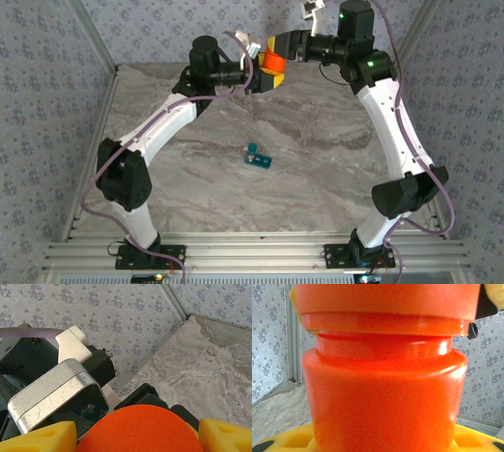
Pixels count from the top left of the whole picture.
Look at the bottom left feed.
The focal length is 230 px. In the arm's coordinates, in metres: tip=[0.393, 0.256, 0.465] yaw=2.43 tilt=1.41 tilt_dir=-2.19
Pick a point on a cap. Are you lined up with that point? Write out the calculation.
Cap: at (139, 434)
Going straight down, the gripper lands at: (137, 431)
Gap right in the image: about 0.006 m
Gap up in the image: about -0.008 m
Image right, in the arm's axes = (cos(yaw), sin(yaw)) = (cos(2.43), sin(2.43)) = (-0.757, 0.653)
Image up, in the arm's axes = (-sin(yaw), cos(yaw)) = (-0.653, -0.757)
Move = gap right * image right + gap up * image up = 0.006 * (-0.757, 0.653) + (-0.008) * (-0.653, -0.757) = (0.001, 0.010) m
Goal = tip + move = (0.393, 0.256) + (0.001, 0.010) = (0.394, 0.266) m
Length of the move = sqrt(0.001^2 + 0.010^2) = 0.010 m
Lined up (within 0.02 m)? 0.010 < 0.02, so yes
